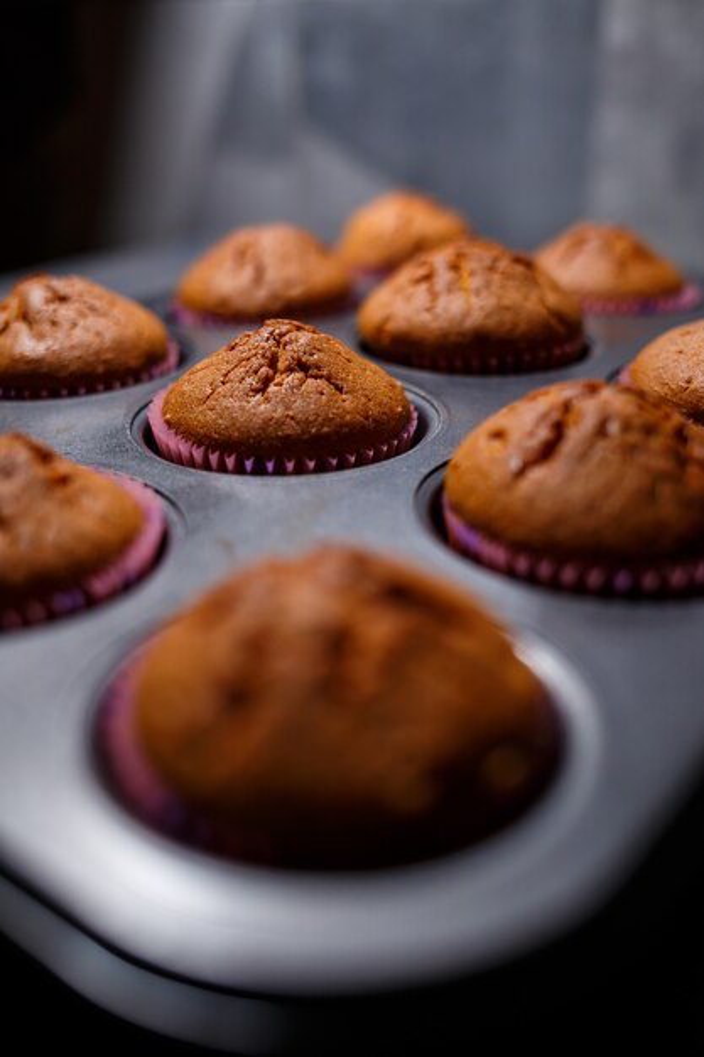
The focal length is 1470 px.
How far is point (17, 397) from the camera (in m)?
0.39
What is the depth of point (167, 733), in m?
0.24
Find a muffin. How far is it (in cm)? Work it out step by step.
Position in the image: (328, 718)
Edges: (102, 718), (554, 715)
Span in pixels = √((554 - 102)² + (718 - 715)²) = 452 px
Real span ≈ 7.3 cm
Distance = focal length × real span / span in pixels = 1470 × 7.3 / 452 = 23.7 cm
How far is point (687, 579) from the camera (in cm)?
29.0
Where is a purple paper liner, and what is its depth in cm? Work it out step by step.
Position in the image: (276, 463)
Edges: (157, 446), (407, 449)
Span in pixels = √((407 - 157)² + (449 - 446)²) = 250 px
Real span ≈ 5.9 cm
Distance = focal length × real span / span in pixels = 1470 × 5.9 / 250 = 34.7 cm
